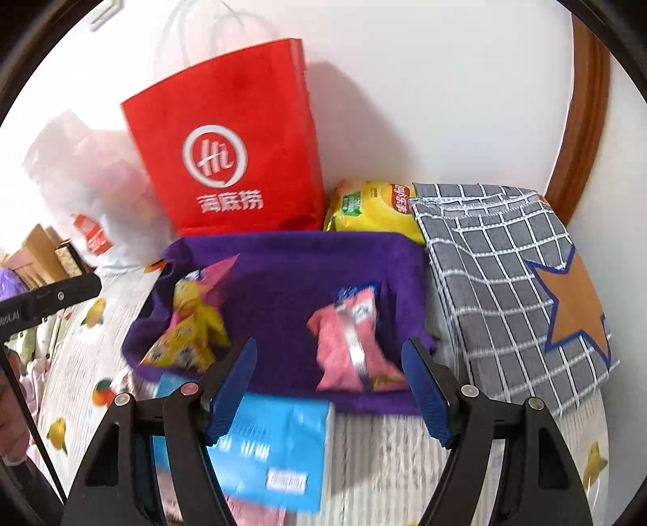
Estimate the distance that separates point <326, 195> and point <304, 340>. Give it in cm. 24.4
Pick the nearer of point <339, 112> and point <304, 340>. point <304, 340>
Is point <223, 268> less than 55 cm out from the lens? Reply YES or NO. YES
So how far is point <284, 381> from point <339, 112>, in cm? 34.2
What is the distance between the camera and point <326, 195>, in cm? 39.2
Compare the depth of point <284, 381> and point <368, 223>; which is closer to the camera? point <284, 381>
